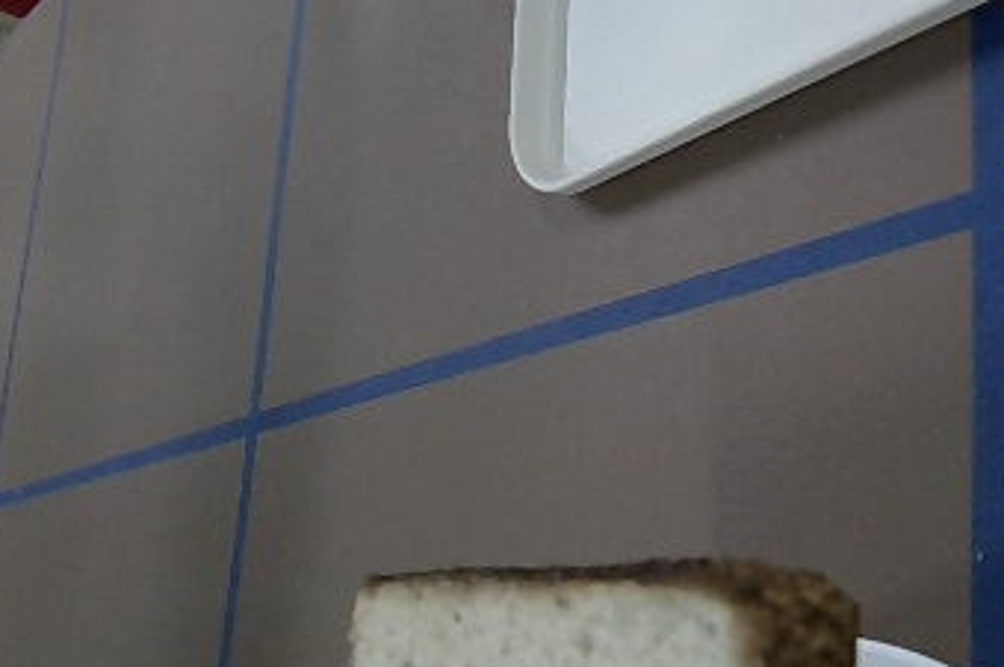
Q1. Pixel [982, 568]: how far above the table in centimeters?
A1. Its height is 0.0 cm.

